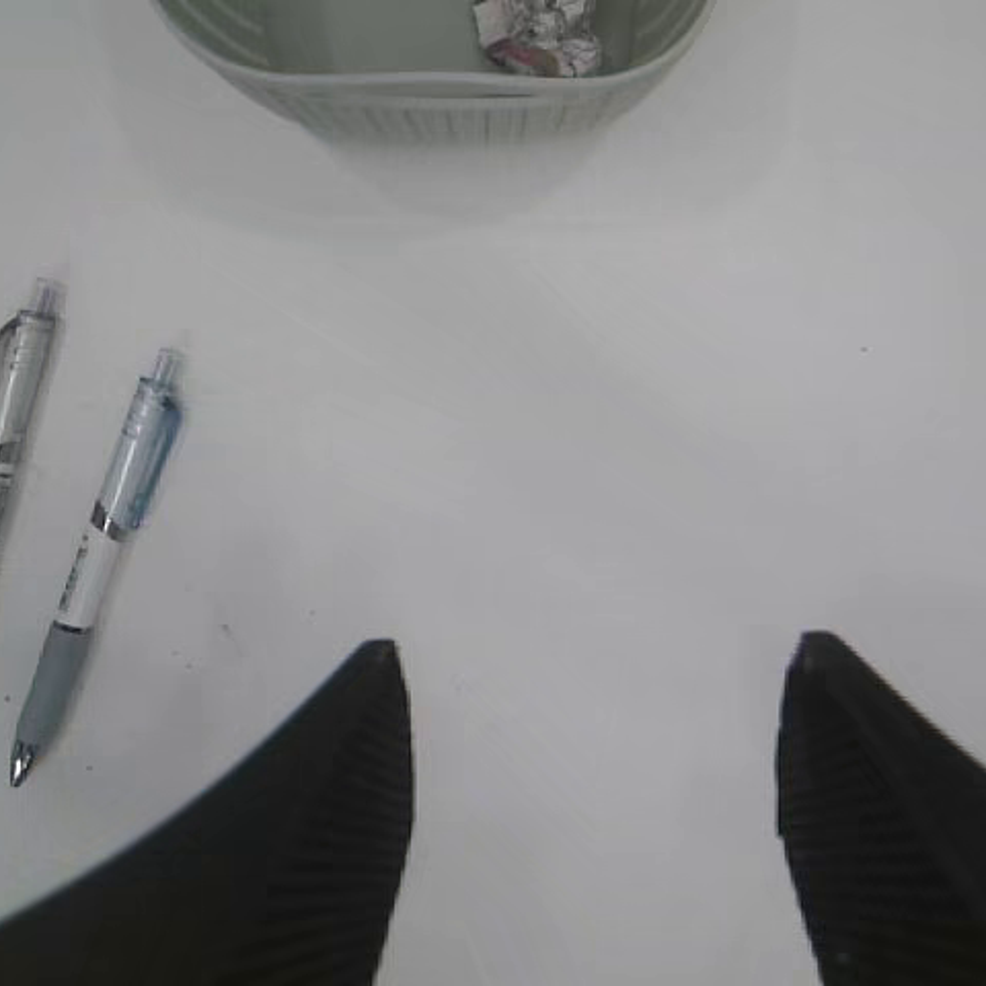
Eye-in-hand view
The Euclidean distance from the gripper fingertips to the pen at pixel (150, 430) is 26.0 cm.
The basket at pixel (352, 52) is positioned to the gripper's left.
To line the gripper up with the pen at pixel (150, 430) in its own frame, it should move 14.1 cm left and 5.7 cm down.
